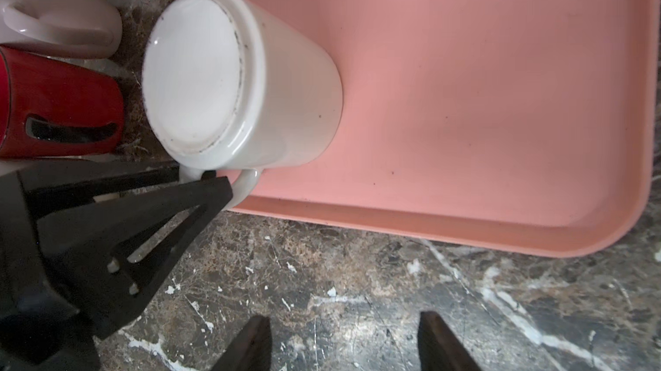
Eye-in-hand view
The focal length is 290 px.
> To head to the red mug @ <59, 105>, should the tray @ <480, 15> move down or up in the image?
down
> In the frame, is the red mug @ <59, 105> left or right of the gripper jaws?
left
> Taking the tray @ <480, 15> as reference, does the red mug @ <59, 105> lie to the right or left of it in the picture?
left
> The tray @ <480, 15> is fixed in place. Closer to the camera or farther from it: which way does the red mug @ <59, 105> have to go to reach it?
closer
